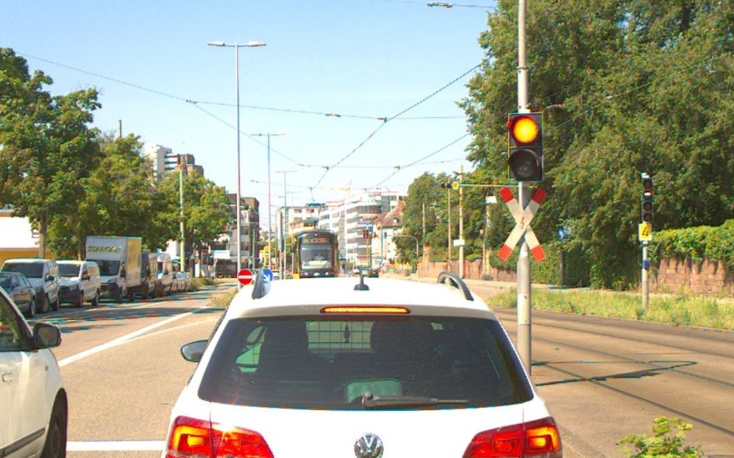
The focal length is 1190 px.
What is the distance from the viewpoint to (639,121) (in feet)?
174

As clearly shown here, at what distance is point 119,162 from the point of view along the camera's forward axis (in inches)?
2820

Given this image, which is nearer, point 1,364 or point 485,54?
point 1,364

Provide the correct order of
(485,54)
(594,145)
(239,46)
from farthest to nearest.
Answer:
(485,54)
(594,145)
(239,46)

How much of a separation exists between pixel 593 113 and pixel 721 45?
626 centimetres

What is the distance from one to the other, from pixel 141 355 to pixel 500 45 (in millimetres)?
40436

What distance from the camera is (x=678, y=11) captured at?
57.3 metres

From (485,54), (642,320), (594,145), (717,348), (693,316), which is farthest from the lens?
(485,54)

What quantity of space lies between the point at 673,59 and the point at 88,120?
86.9 ft

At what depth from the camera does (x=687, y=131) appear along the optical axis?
5193 cm

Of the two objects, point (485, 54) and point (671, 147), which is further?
point (485, 54)

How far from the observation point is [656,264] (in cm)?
5155

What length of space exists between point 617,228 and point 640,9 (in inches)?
378

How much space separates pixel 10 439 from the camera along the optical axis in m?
6.82

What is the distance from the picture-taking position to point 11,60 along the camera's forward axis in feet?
120

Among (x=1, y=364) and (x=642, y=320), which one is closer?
(x=1, y=364)

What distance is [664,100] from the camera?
53182 mm

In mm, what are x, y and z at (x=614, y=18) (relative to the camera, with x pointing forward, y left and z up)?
(63235, -13004, 10508)

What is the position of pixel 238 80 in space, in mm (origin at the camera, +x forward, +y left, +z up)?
(48999, 5288, 5789)

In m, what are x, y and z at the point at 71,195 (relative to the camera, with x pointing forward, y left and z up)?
(54.26, 13.52, 1.48)

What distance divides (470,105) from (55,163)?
2196 cm

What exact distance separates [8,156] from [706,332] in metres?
30.4

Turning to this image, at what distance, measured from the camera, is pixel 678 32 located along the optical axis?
57.4m
